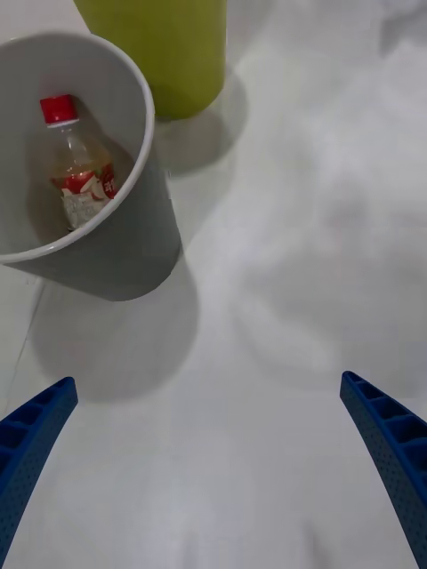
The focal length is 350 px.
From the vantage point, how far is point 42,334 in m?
0.46

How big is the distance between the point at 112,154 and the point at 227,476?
37.5 centimetres

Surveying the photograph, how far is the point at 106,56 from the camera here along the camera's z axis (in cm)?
28.4

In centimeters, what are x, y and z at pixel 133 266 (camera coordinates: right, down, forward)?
(-7.8, -2.0, 34.7)

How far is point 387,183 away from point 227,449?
39.5 centimetres

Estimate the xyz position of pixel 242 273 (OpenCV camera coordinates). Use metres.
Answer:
(0.039, -0.017, 0.452)

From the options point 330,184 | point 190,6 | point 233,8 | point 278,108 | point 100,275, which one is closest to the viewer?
point 100,275

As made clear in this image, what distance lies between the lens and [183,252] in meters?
0.47

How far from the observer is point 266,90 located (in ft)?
1.72

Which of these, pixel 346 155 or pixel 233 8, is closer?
pixel 346 155

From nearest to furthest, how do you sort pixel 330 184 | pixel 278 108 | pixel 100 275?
pixel 100 275 < pixel 330 184 < pixel 278 108

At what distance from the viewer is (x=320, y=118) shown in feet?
1.64

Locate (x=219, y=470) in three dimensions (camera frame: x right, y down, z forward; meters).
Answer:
(0.008, 0.209, 0.394)

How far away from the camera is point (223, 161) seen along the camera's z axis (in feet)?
1.64

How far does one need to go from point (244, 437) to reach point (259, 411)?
0.113ft

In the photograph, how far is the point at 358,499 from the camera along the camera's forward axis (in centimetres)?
37.2

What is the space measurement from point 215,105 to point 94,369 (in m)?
0.42

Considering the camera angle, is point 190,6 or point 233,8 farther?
point 233,8

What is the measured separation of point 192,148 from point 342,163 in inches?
8.41

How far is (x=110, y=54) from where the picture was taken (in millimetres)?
280

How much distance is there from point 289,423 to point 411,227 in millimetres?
290

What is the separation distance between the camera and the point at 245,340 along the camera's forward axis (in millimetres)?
429
